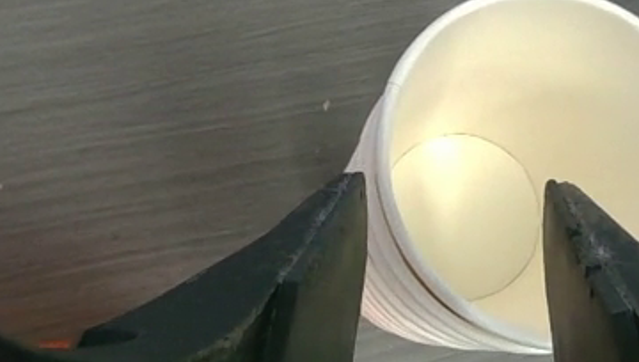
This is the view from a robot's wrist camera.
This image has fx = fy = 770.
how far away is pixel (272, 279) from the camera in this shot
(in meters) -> 0.096 meters
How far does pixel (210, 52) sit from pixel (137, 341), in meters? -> 0.413 meters
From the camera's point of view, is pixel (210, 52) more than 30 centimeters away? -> yep
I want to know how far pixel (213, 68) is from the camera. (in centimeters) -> 47.4 centimeters
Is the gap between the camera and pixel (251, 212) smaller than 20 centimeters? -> nope
